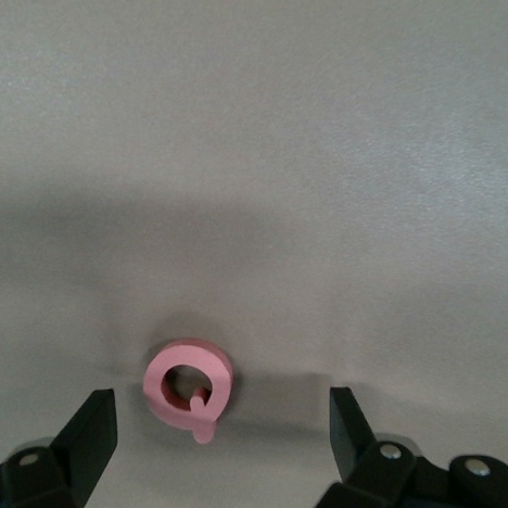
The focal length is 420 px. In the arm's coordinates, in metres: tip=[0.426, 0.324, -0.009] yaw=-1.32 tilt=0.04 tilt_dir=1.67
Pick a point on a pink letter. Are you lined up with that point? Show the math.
Pink letter: at (189, 388)
Spot straight below the gripper: (222, 402)
Error right in the image ~ -0.012 m
Error up in the image ~ 0.006 m
Image right, in the arm's axes = (cos(yaw), sin(yaw)) = (cos(-1.32), sin(-1.32)) = (0.248, -0.969)
Image up, in the arm's axes = (-sin(yaw), cos(yaw)) = (0.969, 0.248)
Move = error right * image right + error up * image up = -0.012 * (0.248, -0.969) + 0.006 * (0.969, 0.248) = (0.003, 0.013) m
New position = tip + move = (0.426, 0.324) + (0.003, 0.013) = (0.429, 0.337) m
Length of the move = sqrt(0.003**2 + 0.013**2) = 0.013 m
Lined up (within 0.02 m)? 0.013 < 0.02, so yes
